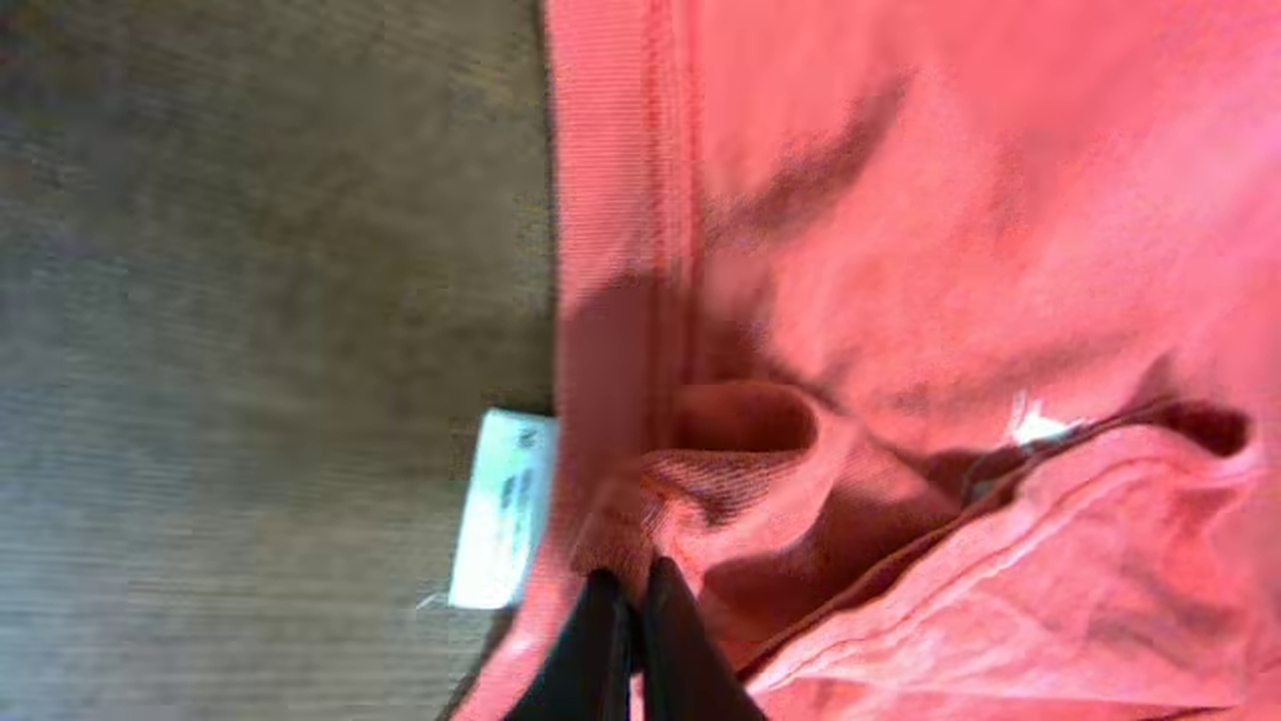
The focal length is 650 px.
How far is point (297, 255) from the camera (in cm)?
9.1
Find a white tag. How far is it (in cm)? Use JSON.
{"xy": [509, 491], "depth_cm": 10.7}
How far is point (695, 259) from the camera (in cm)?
10.7
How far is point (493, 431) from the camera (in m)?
0.104
